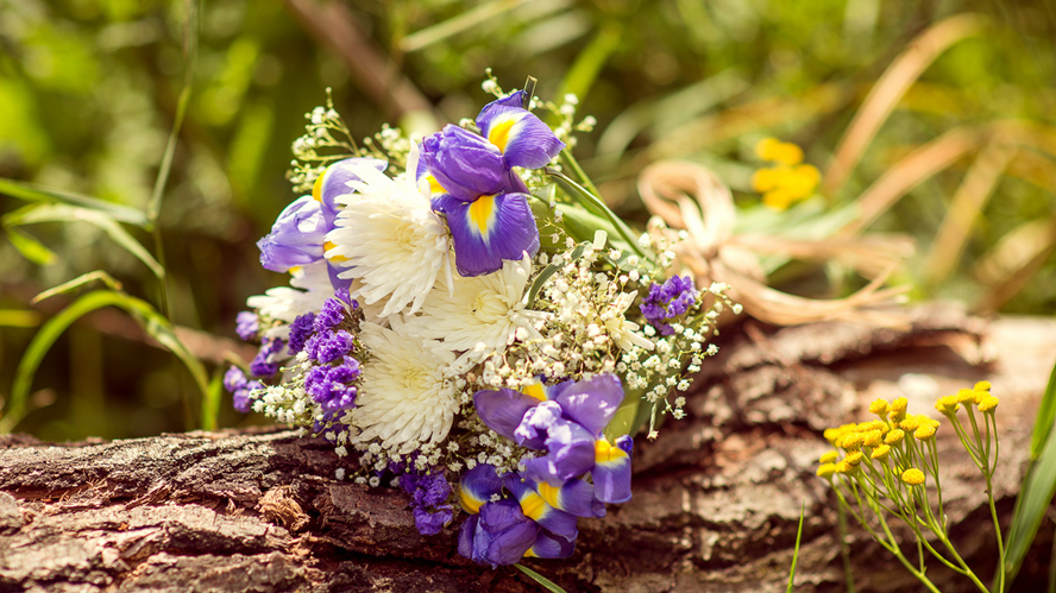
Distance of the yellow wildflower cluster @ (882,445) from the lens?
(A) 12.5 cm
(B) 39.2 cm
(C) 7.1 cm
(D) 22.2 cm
B
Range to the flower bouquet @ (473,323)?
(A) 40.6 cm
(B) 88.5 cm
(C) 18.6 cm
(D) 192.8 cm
A
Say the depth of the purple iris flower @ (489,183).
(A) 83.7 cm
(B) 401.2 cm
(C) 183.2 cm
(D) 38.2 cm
D
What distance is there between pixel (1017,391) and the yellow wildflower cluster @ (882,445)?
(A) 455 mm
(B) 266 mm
B
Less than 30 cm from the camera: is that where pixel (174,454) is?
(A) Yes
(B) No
B
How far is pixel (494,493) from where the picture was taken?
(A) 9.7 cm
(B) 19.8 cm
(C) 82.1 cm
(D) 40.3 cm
D
